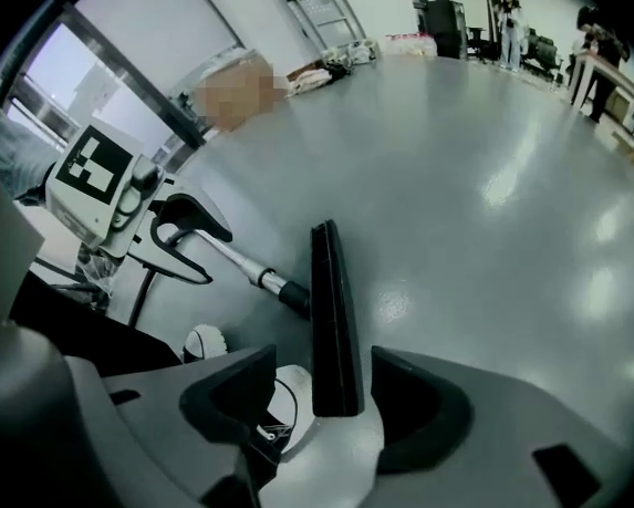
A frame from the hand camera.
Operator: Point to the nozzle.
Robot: column 334, row 319
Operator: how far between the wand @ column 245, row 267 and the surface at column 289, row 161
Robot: About 395 mm.
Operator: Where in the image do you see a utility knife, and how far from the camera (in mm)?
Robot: Not in this picture.
